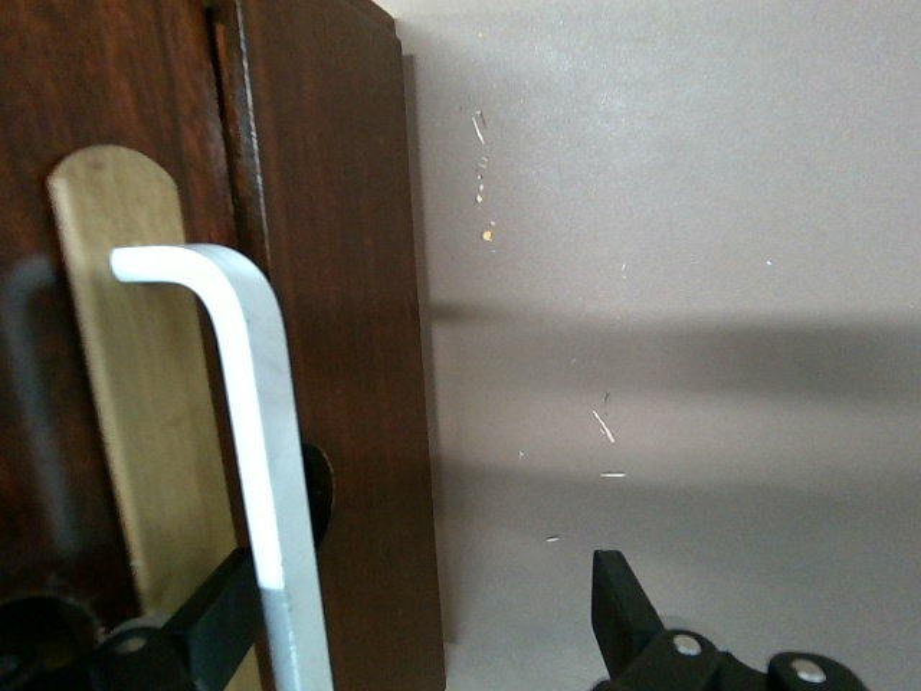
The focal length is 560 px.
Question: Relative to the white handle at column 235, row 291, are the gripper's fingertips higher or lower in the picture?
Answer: lower

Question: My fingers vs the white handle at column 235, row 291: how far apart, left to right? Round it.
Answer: 4cm to the left

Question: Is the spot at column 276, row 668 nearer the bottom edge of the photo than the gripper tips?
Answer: yes

